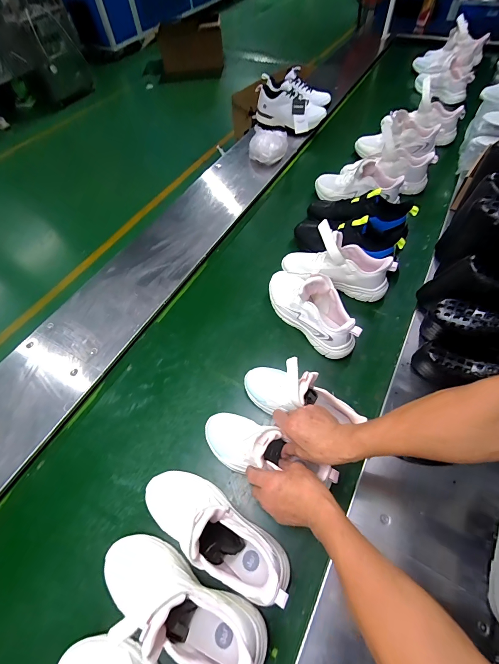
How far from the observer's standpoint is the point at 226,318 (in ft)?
2.57

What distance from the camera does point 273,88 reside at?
4.101 ft

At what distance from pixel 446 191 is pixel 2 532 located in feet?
5.08

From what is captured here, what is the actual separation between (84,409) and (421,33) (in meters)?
2.67

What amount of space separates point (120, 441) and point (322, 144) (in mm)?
1314

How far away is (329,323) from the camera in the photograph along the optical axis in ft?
2.34

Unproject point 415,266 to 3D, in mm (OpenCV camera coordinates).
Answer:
(474, -188, 846)

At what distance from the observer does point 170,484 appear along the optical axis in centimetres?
53.5

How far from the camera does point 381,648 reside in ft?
0.86

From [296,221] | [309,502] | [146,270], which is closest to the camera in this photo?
[309,502]

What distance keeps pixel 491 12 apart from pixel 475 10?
0.09 meters

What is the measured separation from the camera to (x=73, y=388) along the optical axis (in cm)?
67.0

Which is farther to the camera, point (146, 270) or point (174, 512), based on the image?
point (146, 270)

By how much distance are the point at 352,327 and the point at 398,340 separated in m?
0.18

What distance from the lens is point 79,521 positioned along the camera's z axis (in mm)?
536

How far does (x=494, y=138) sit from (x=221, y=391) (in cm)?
112.5

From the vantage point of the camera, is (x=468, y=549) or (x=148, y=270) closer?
(x=468, y=549)

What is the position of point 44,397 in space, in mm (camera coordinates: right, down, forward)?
(-452, 144, 654)

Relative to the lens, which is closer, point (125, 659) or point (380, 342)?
point (125, 659)

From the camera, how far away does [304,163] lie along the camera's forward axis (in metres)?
1.23

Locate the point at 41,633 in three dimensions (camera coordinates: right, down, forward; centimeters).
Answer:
(-32.6, 47.2, 46.4)

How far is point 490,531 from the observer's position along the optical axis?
19.25 inches

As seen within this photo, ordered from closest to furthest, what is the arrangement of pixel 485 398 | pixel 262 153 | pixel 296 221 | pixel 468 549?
pixel 485 398 < pixel 468 549 < pixel 296 221 < pixel 262 153
